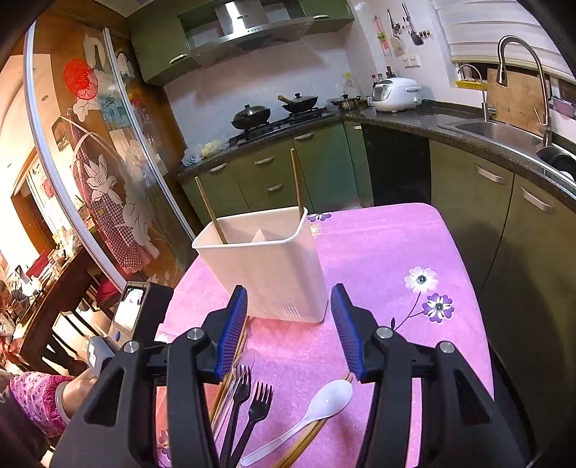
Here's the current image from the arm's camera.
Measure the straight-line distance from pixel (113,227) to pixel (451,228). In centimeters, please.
143.5 cm
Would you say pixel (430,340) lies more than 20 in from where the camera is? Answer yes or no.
No
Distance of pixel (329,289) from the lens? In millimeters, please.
340 mm
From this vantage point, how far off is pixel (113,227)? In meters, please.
0.755 m
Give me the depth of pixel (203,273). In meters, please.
0.487 m
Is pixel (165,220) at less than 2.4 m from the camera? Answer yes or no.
Yes
